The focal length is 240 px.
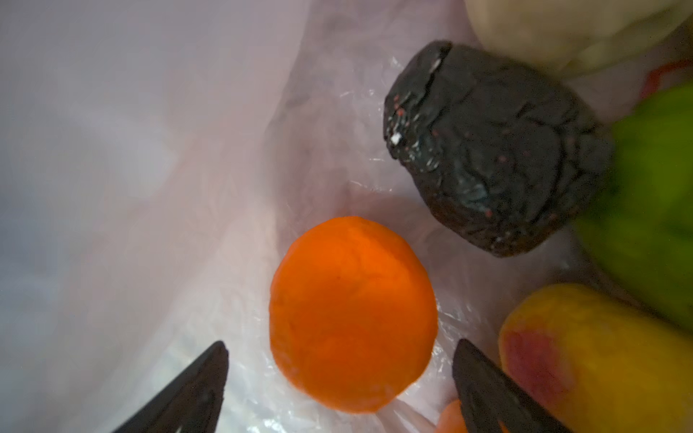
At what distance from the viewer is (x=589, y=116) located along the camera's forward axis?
6.8 centimetres

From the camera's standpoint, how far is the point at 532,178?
0.223 ft

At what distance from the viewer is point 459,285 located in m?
0.13

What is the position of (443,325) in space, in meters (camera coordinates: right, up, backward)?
(0.056, -0.056, -0.132)

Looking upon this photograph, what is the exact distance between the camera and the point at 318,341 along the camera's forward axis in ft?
0.29

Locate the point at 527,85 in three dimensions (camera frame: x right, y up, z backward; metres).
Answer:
(0.054, 0.035, -0.070)

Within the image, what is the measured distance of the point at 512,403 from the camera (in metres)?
0.07

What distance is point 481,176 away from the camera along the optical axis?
7.2 centimetres

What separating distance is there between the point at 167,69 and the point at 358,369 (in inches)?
7.04

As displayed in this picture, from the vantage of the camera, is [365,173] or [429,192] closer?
[429,192]

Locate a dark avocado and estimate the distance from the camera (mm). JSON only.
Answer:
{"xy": [494, 150], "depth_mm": 70}

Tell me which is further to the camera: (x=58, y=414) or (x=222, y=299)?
(x=58, y=414)

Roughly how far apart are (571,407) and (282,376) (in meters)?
0.14

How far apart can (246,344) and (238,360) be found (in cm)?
1.3

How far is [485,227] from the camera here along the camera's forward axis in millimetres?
77

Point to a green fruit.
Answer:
(653, 210)

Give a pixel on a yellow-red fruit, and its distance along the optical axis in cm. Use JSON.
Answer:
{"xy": [600, 359], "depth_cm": 7.5}

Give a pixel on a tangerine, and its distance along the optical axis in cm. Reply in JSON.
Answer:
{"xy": [352, 314], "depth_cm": 8.8}

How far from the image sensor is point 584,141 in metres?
0.07

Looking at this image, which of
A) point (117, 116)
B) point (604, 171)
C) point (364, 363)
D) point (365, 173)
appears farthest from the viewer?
point (117, 116)

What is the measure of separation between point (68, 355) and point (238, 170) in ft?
0.66
